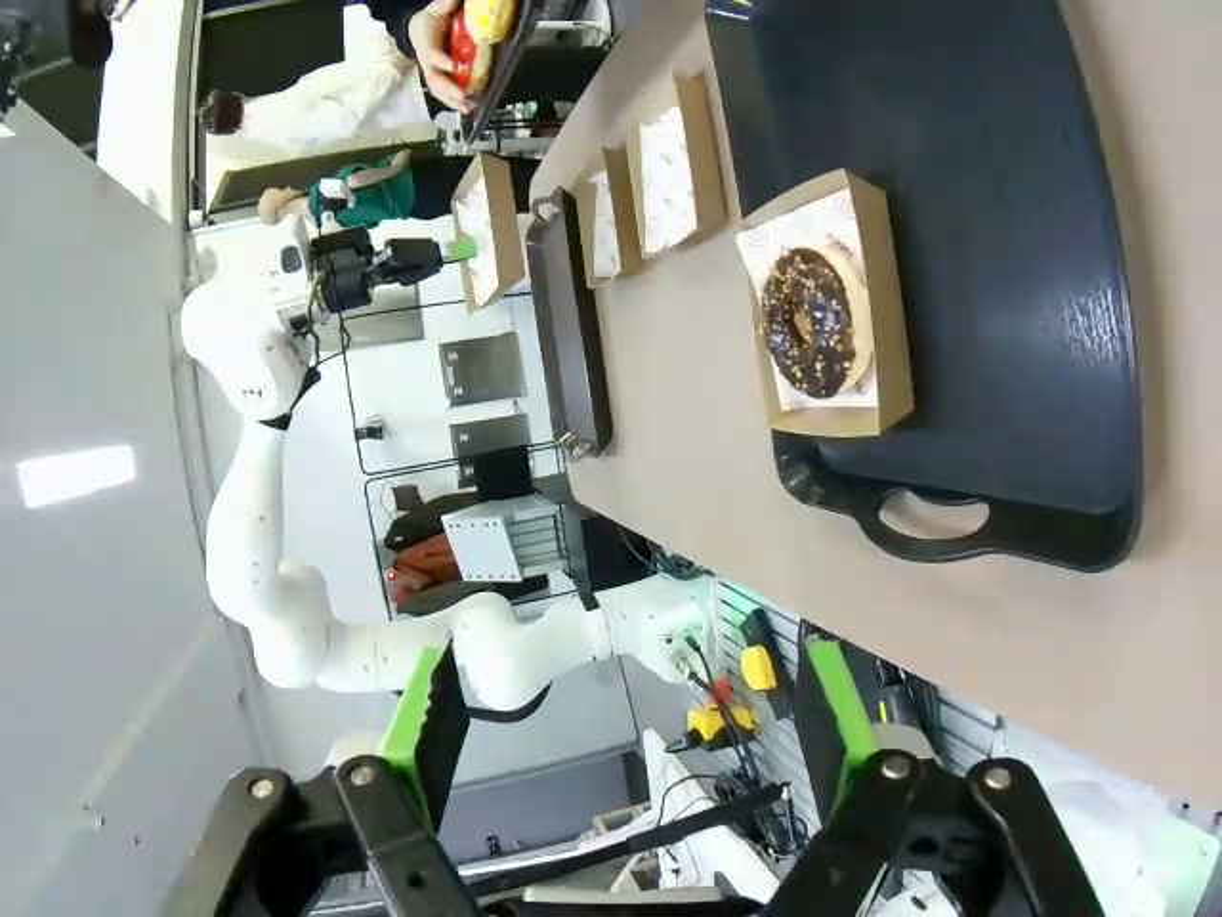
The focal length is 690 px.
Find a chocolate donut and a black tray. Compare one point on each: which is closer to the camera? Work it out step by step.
Chocolate donut: at (808, 319), depth ≈ 40.0 cm
Black tray: at (583, 383), depth ≈ 102.9 cm
Compare the depths: 40.0 < 102.9
Closer to the camera: chocolate donut
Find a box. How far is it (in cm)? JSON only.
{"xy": [829, 224], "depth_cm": 36.3}
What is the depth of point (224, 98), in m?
1.997
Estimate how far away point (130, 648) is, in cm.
240.0
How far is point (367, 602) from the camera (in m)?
4.122
